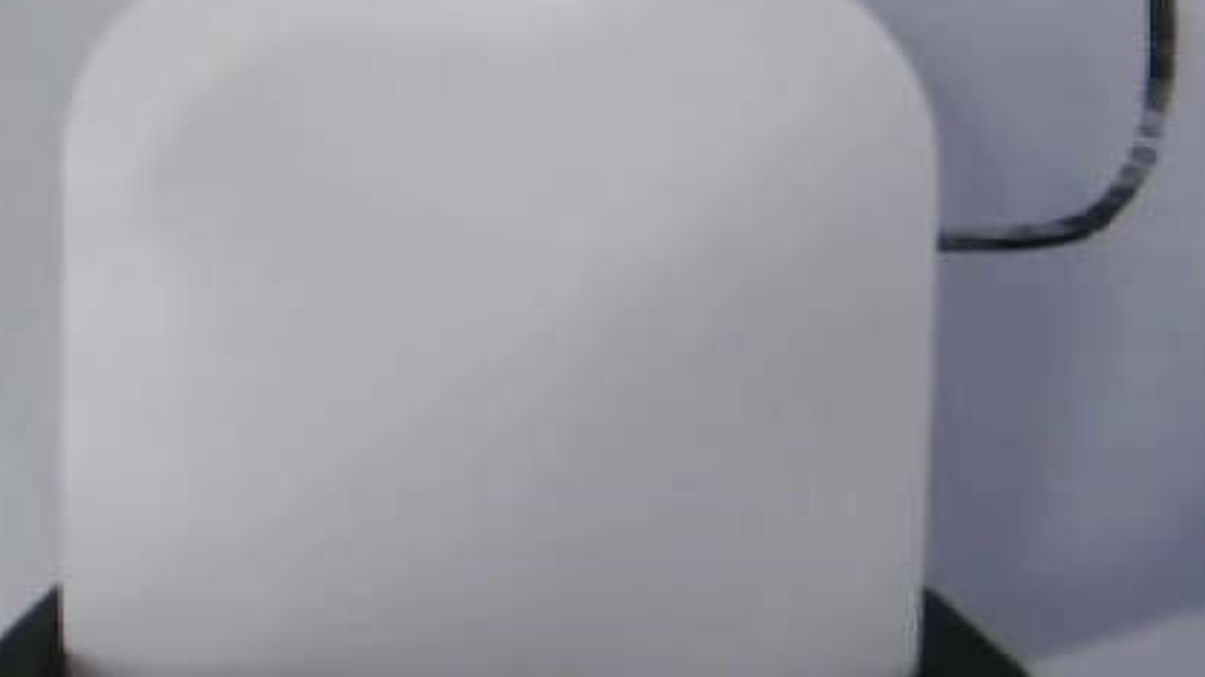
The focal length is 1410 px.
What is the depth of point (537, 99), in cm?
10.1
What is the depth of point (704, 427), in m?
0.10
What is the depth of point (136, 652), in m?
0.10
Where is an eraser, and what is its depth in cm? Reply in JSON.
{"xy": [488, 396], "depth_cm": 10.1}
